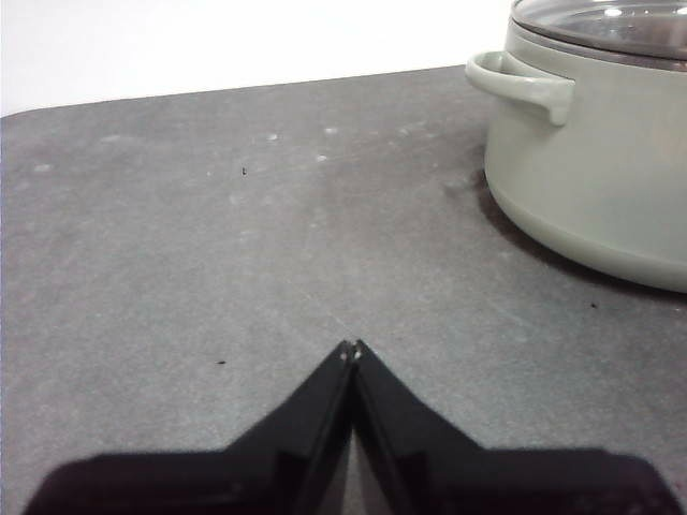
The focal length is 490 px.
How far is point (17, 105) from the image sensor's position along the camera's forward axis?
64.9cm

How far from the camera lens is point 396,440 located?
0.081m

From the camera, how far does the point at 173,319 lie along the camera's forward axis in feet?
0.983

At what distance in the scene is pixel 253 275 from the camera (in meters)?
0.332

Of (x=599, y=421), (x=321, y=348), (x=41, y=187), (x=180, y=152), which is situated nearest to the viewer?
(x=599, y=421)

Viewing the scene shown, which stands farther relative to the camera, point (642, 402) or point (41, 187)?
point (41, 187)

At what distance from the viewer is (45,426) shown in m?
0.240

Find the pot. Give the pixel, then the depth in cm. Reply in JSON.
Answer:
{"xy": [601, 161], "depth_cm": 25.8}

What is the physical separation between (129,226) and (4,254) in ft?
0.291

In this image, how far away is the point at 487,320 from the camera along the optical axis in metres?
0.286

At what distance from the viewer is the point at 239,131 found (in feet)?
1.805

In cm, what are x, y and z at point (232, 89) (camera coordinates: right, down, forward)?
(-16.6, -23.5, 68.0)

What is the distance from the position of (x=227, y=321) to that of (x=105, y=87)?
1.704 ft

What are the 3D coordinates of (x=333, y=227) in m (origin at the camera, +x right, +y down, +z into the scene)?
(-0.014, -0.023, 0.376)

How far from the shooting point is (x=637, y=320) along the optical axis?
11.02 inches

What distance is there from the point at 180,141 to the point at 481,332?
40.3cm

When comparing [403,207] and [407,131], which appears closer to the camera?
[403,207]

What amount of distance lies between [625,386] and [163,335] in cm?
25.1
